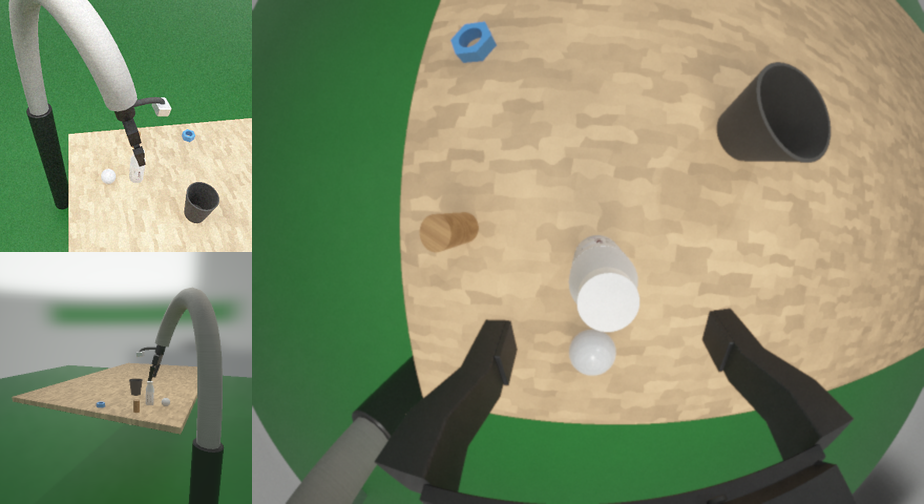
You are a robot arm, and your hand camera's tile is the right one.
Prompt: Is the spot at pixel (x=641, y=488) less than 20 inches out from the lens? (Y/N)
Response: N

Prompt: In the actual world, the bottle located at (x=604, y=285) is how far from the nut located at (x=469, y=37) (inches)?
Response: About 10.9 inches apart.

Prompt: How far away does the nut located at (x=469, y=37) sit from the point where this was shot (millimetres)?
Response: The depth is 200 millimetres.

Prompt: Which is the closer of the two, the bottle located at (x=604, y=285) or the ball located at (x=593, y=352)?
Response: The bottle.

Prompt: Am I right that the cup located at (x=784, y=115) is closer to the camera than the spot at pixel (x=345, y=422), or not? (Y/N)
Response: Y

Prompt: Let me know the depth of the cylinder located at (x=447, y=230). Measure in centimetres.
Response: About 18.4 centimetres.

